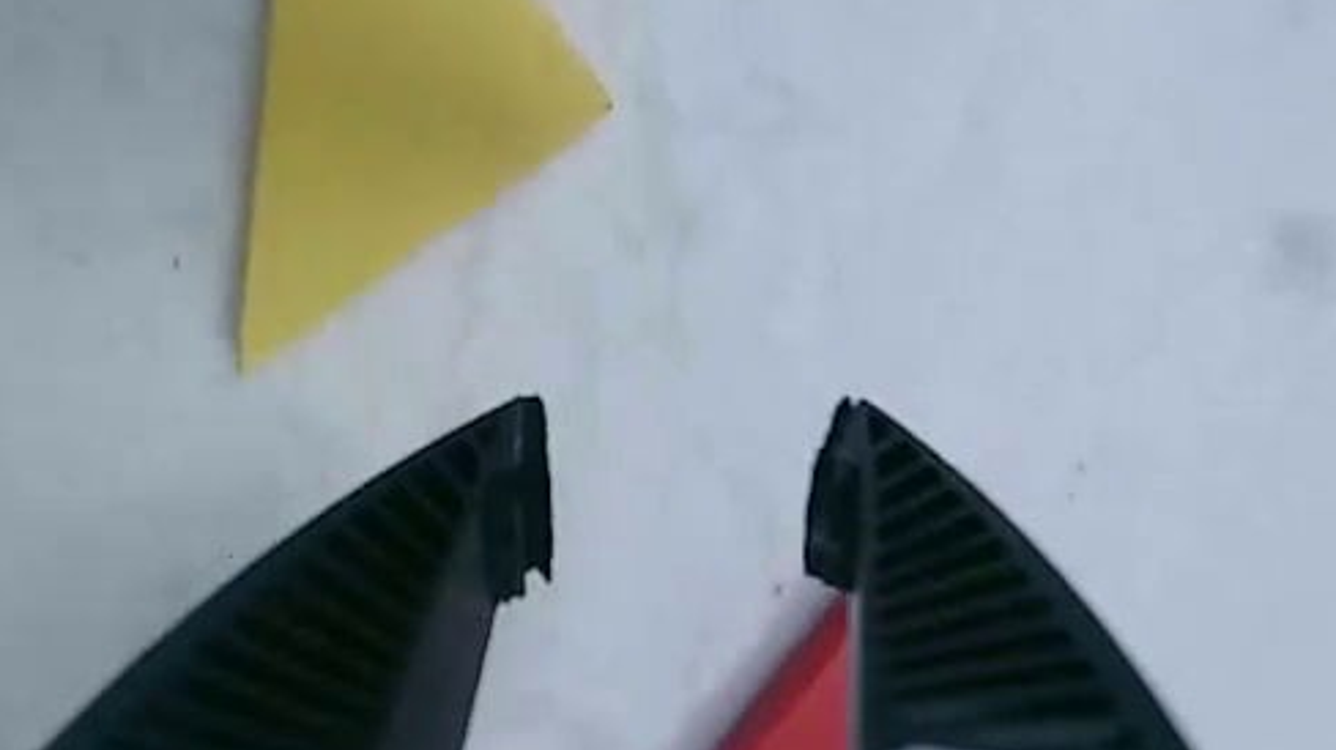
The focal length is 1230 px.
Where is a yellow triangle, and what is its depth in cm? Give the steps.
Position in the image: (428, 86)
Endpoints: (270, 34), (586, 65)
Span in pixels = sqrt((586 - 270)^2 + (65 - 34)^2) = 318 px
Actual span: about 4.2 cm
Distance = focal length * actual span / span in pixels = 1230 * 4.2 / 318 = 16.2 cm
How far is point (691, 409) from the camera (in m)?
0.18
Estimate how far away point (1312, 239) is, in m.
0.18
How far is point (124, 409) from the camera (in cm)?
18.4
